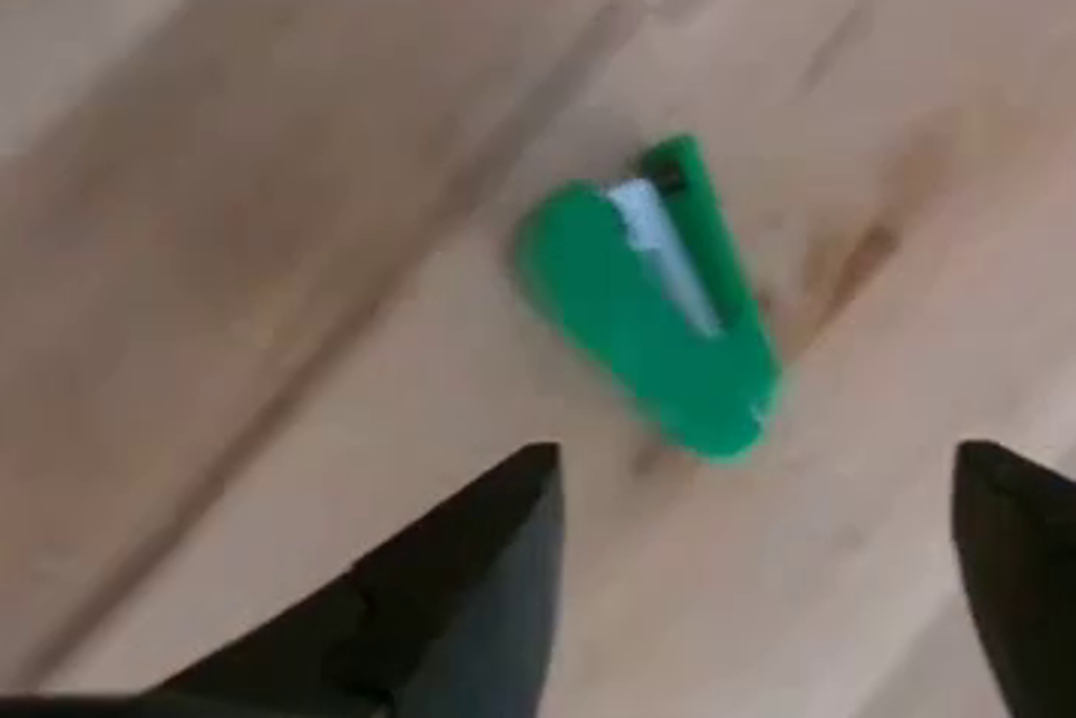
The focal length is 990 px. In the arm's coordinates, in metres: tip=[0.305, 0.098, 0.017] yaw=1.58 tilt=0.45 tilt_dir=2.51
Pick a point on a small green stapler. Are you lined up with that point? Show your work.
Small green stapler: pixel (659, 328)
Going straight down, the gripper lands at: (734, 459)
Error right in the image ≈ -0.010 m
Error up in the image ≈ 0.017 m
Image right, in the arm's axes = (cos(yaw), sin(yaw)) = (cos(1.58), sin(1.58)) = (-0.009, 1.000)
Image up, in the arm's axes = (-sin(yaw), cos(yaw)) = (-1.000, -0.009)
Move = error right × image right + error up × image up = -0.010 × (-0.009, 1.000) + 0.017 × (-1.000, -0.009) = (-0.017, -0.010) m
Target = tip + move = (0.305, 0.098) + (-0.017, -0.010) = (0.288, 0.088) m
Distance to move = √((-0.017)² + (-0.010)²) = 0.01972 m
Lined up (within 0.02 m)? 0.01972 < 0.02, so yes
